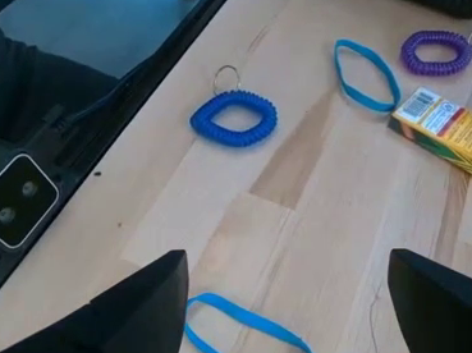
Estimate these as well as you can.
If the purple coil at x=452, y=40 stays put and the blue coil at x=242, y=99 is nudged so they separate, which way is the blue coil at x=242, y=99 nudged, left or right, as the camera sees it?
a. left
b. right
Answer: a
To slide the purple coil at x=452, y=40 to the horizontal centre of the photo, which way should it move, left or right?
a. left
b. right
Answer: a
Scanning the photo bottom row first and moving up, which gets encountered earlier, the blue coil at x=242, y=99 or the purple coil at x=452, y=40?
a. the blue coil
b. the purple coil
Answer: a
